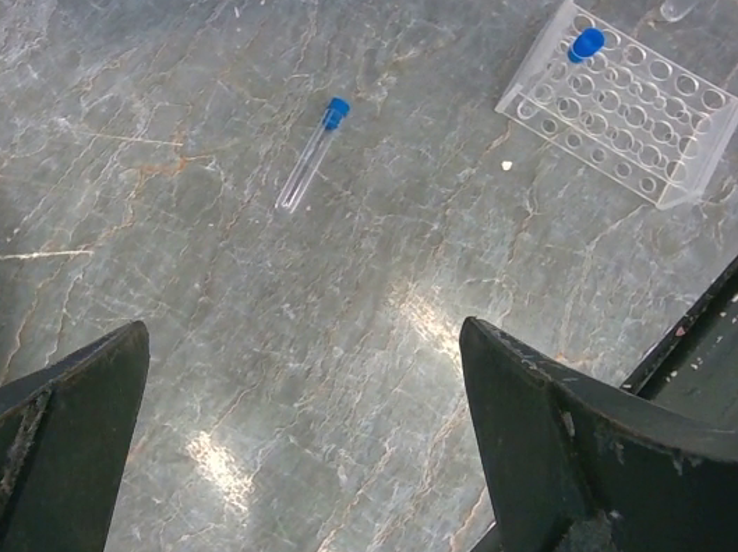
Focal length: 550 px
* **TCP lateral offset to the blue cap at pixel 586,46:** Right: 14.9 cm.
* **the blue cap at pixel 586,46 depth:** 28.9 cm.
